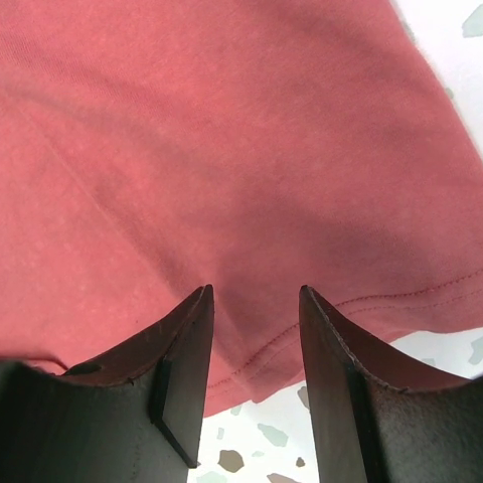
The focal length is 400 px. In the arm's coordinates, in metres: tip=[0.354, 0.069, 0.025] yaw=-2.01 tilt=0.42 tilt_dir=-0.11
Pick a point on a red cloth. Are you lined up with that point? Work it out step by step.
Red cloth: at (133, 153)
Going straight down, the gripper lands at: (260, 274)
Offset right in the picture ≈ -0.050 m
Offset up in the picture ≈ 0.047 m
Picture right, in the arm's axes = (cos(yaw), sin(yaw)) = (cos(-2.01), sin(-2.01)) = (-0.425, -0.905)
Picture up, in the arm's axes = (-sin(yaw), cos(yaw)) = (0.905, -0.425)
Move = offset right × picture right + offset up × picture up = -0.050 × (-0.425, -0.905) + 0.047 × (0.905, -0.425) = (0.064, 0.025) m
New position = tip + move = (0.354, 0.069) + (0.064, 0.025) = (0.418, 0.094) m
Length of the move = √(0.064² + 0.025²) = 0.069 m
Lined up (within 0.02 m)? 0.069 ≥ 0.02, so no
